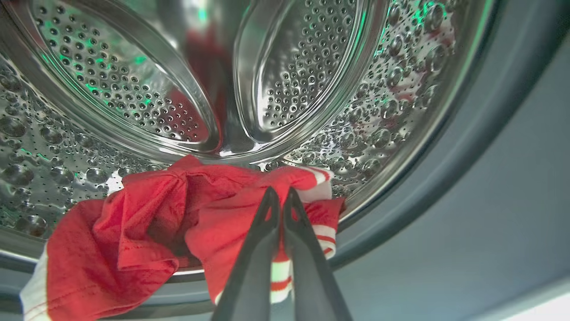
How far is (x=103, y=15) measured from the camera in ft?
0.811

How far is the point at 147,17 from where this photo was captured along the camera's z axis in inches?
9.99

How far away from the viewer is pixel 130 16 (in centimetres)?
25.3

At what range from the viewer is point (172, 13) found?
0.825 ft

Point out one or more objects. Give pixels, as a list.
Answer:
- red clothes (146, 223)
- steel drum (311, 67)
